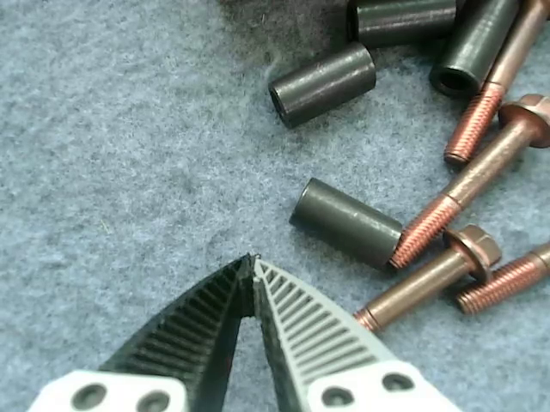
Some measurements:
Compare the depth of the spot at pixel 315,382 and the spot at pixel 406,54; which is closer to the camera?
The spot at pixel 315,382.
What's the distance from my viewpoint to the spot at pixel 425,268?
Approximately 0.127 meters.
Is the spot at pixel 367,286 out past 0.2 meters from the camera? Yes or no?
No.
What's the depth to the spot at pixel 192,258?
Approximately 0.139 meters.
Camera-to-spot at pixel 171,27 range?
Approximately 0.150 meters.
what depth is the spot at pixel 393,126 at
Approximately 0.142 meters.
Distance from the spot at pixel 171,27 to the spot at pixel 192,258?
Approximately 0.089 meters.
